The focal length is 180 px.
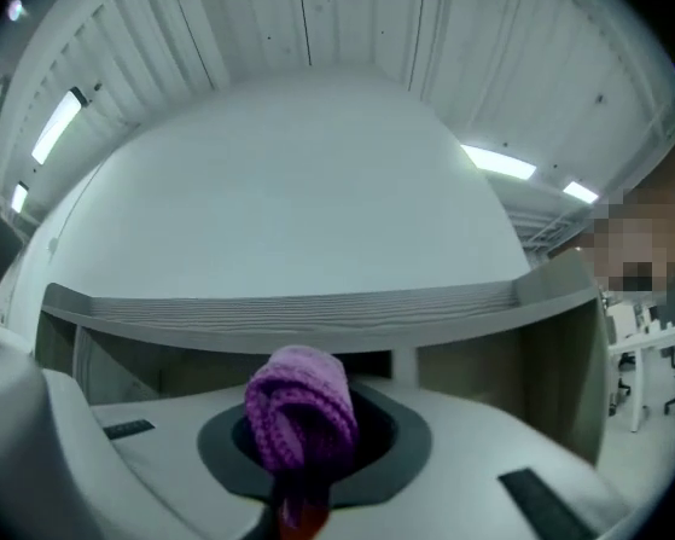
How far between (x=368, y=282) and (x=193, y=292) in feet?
0.892

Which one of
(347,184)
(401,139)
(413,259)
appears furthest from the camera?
(401,139)

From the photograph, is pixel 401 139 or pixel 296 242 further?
pixel 401 139

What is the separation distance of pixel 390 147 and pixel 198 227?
452 millimetres

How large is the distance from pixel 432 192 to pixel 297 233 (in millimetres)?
270

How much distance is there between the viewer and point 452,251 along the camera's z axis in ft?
0.891

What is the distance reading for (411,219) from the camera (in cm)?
29.5

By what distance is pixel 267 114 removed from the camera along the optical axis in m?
0.472

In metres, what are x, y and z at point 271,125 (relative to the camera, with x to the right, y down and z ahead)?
(-0.188, -0.430, 0.434)

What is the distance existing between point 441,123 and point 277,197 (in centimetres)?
58.4

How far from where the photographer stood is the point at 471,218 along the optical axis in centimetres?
30.3

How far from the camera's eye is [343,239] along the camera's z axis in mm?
276

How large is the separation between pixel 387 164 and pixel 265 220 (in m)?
0.274

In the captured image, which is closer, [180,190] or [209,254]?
[209,254]

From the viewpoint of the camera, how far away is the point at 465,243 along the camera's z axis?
279mm

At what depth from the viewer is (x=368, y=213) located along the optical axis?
297 mm

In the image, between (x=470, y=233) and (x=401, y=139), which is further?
(x=401, y=139)

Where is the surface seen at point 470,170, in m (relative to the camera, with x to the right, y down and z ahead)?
(0.325, -0.239, 0.363)

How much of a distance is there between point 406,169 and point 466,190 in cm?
13.8

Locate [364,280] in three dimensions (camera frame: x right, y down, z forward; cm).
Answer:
(3.7, 1.5, 25.0)

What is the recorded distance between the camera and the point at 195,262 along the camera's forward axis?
25.9 cm

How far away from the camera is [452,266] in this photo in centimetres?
26.1

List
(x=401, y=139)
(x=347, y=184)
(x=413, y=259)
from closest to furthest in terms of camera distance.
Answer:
1. (x=413, y=259)
2. (x=347, y=184)
3. (x=401, y=139)
